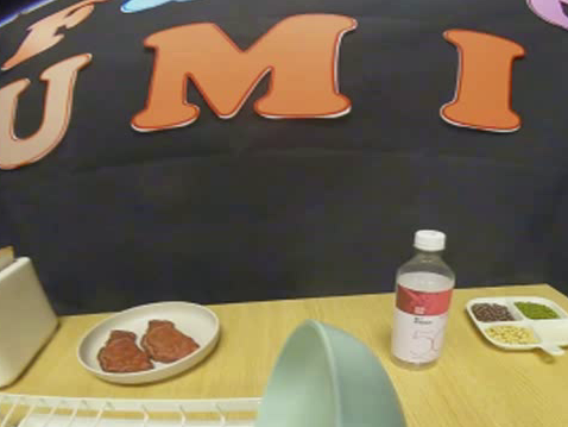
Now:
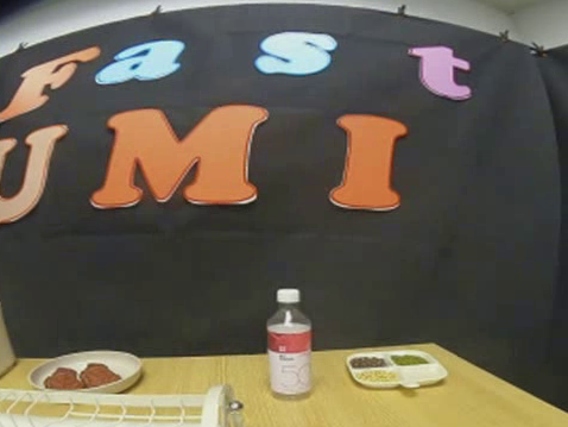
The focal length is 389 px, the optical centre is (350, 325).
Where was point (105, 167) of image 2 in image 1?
[146, 87]
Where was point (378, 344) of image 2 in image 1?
[494, 283]
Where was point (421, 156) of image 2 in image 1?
[539, 81]
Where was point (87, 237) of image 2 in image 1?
[131, 166]
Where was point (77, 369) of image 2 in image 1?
[137, 331]
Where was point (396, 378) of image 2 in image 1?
[532, 339]
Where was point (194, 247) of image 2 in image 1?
[274, 170]
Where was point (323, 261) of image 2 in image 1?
[434, 184]
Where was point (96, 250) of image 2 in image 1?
[147, 181]
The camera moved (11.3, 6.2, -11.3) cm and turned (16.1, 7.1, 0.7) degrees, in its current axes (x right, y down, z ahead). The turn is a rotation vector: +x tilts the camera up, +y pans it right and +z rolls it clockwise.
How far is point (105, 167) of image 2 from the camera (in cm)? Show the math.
Same point in image 1: (146, 87)
Lens distortion: too large to triangulate
Depth by eye ~ 62.0 cm
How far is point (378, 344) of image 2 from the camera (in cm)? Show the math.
Same point in image 1: (494, 283)
Lens distortion: too large to triangulate
Depth by eye ~ 85.2 cm
